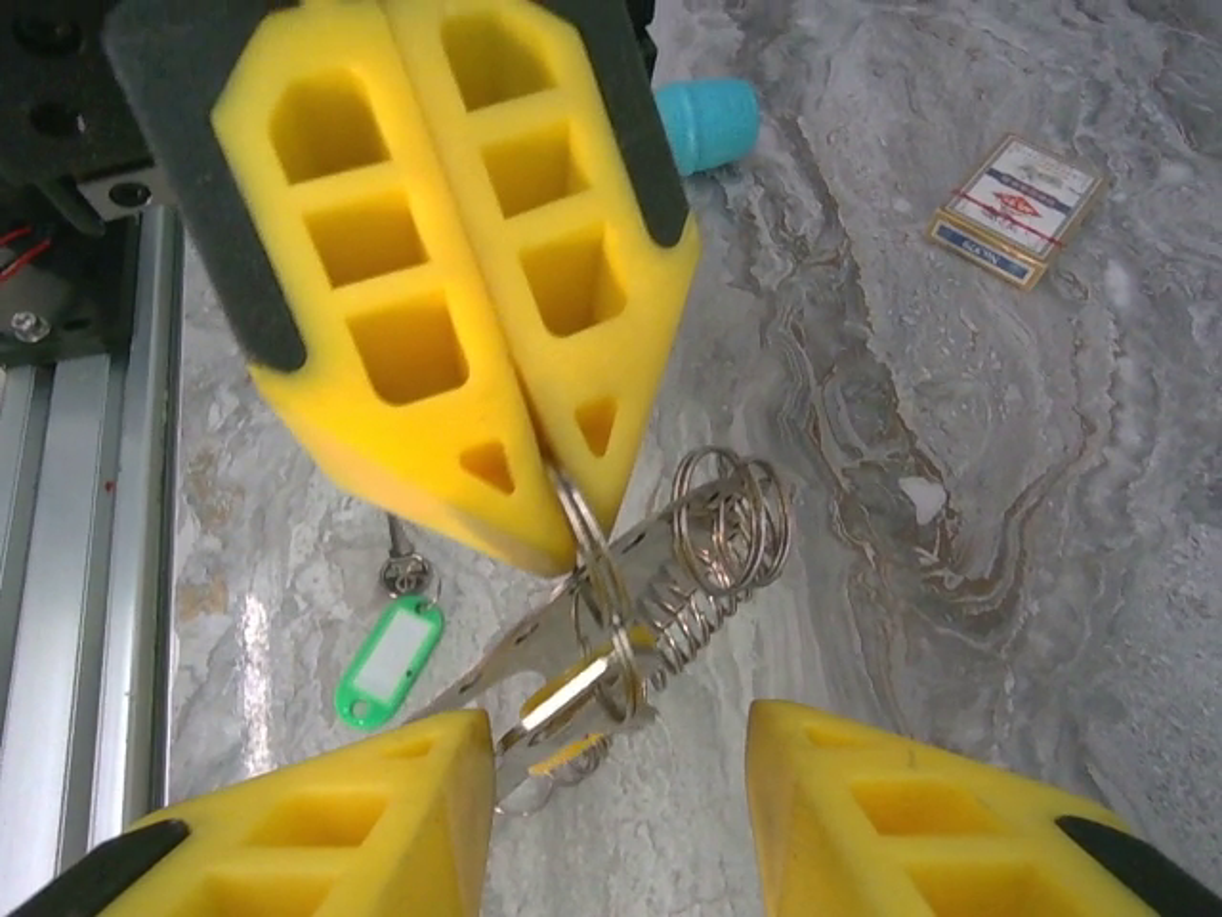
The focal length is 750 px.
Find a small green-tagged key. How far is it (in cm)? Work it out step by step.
Location: (371, 692)
Endpoints: (349, 724), (429, 600)
Size in the image = √((429 − 349)² + (724 − 600)²) = 148 px
Physical size ≈ 4.8 cm
Distance from the camera = focal length × physical size ÷ size in the image = 750 × 4.8 ÷ 148 = 24.3 cm
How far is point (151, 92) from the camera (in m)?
0.070
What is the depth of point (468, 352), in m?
0.077
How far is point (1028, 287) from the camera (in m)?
0.365
